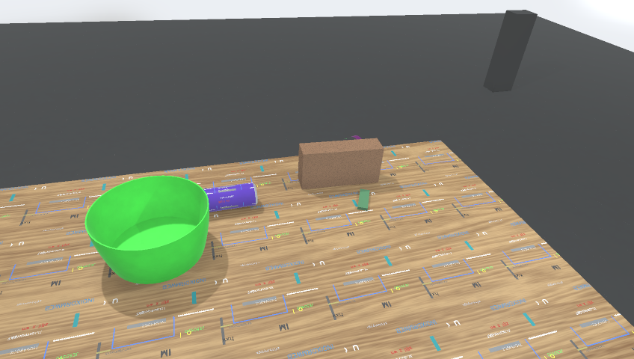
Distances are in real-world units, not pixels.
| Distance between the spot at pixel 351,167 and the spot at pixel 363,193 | 7.1cm |
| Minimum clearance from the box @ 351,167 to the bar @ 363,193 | 2.8cm |
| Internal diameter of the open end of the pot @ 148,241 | 21.2cm |
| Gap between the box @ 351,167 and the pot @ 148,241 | 24.8cm |
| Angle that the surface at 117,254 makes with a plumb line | 4 deg |
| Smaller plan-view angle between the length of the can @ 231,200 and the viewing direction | 71 deg |
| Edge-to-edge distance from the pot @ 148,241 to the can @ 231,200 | 1.6cm |
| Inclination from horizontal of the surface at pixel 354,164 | 90 deg |
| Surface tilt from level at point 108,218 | 80 deg |
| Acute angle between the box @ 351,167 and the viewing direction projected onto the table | 75 deg |
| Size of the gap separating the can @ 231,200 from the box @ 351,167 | 11.8cm |
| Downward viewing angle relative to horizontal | 36 deg |
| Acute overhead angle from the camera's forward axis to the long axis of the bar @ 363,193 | 8 deg |
